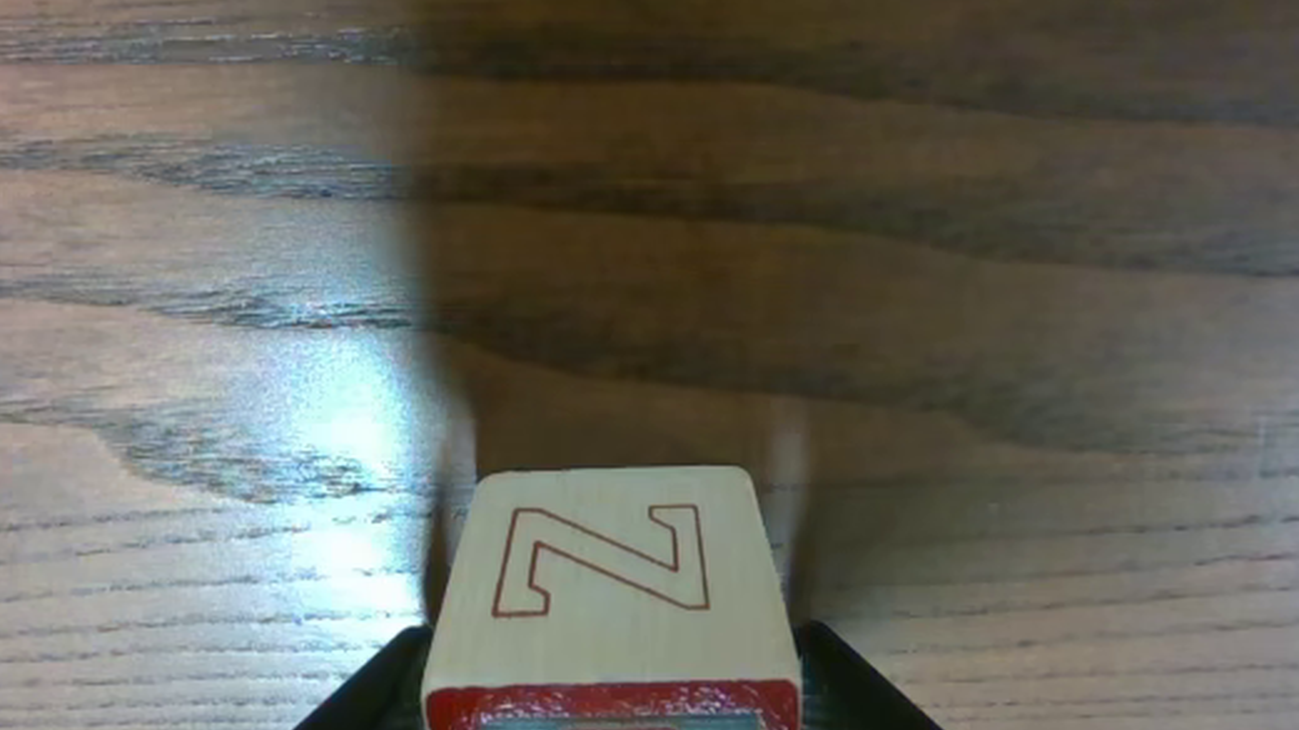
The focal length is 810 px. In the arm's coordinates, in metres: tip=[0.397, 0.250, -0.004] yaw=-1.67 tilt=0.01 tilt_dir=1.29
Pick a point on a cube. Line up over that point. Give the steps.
Cube: at (614, 666)
Going straight down, the gripper lands at: (602, 649)
Offset right in the image: about 0.002 m
Offset up in the image: about 0.022 m (as if seen from straight overhead; perspective puts the point's pixel below the landing spot)
Image right, in the arm's axes = (cos(yaw), sin(yaw)) = (cos(-1.67), sin(-1.67)) = (-0.099, -0.995)
Image up, in the arm's axes = (-sin(yaw), cos(yaw)) = (0.995, -0.099)
Move = offset right * image right + offset up * image up = 0.002 * (-0.099, -0.995) + 0.022 * (0.995, -0.099) = (0.022, -0.004) m
New position = tip + move = (0.397, 0.250) + (0.022, -0.004) = (0.419, 0.246) m
Length of the move = sqrt(0.022^2 + (-0.004)^2) = 0.022 m
Lined up before moving (within 0.02 m)? 0.022 >= 0.02, so no
